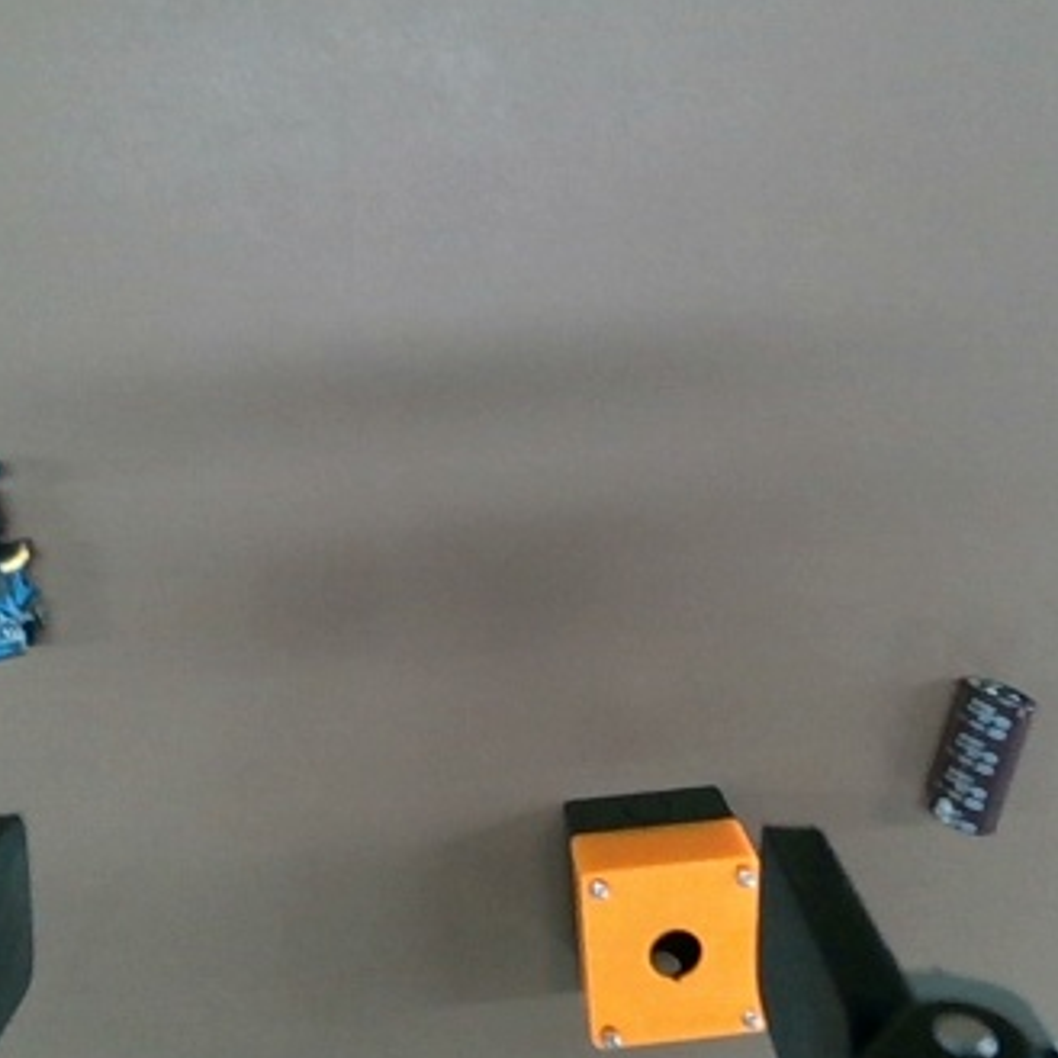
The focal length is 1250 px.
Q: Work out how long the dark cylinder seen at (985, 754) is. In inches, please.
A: 2.7
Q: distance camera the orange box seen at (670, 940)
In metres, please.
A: 0.513
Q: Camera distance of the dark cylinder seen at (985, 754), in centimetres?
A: 53.3
